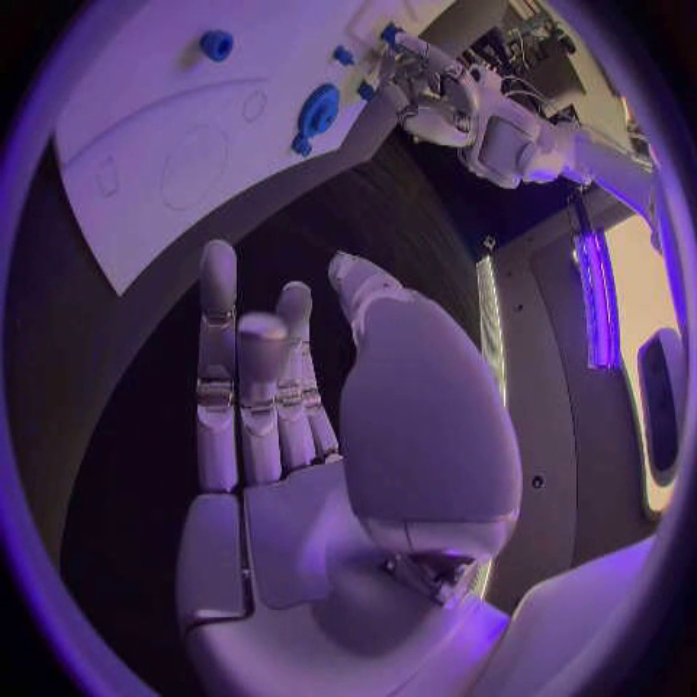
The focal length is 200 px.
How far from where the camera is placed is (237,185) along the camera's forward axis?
16.7 cm

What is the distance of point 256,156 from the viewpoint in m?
0.16

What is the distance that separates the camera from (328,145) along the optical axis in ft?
0.90

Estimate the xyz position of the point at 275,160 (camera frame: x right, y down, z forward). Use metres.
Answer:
(-0.084, -0.185, 0.189)

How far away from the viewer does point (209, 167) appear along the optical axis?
115 millimetres

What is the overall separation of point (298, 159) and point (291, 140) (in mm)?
51

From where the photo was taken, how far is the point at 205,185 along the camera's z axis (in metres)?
0.13

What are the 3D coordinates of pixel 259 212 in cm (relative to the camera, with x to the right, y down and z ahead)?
(-13.9, -17.9, 27.6)

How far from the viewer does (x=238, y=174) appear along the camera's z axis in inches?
6.17

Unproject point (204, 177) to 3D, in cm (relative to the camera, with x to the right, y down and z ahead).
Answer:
(-12.0, -11.7, 11.8)

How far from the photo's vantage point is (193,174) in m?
0.10

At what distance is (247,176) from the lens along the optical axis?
17.1cm

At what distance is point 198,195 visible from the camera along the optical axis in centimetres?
12.6
